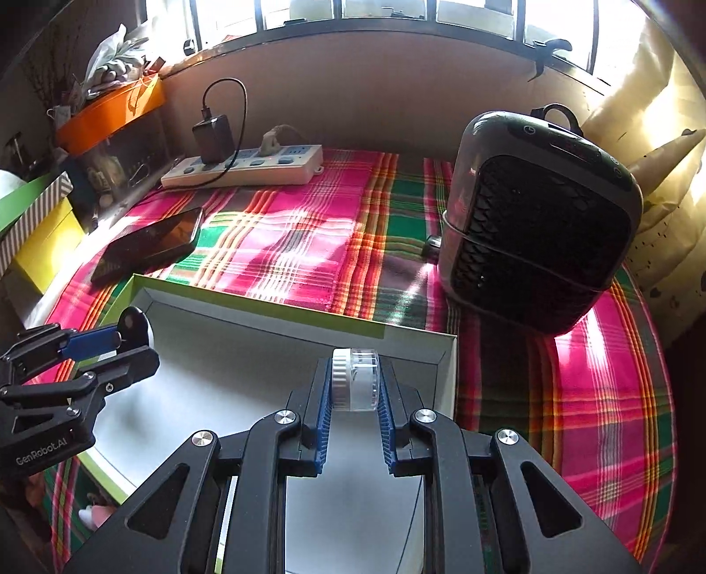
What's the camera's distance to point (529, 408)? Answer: It's about 0.135 m away.
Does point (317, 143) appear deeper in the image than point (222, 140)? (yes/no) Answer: Yes
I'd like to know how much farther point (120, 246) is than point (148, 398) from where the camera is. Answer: It's 0.099 m deeper.
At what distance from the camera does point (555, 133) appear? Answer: Roughly 0.085 m.
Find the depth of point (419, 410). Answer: Roughly 0.076 m from the viewpoint.
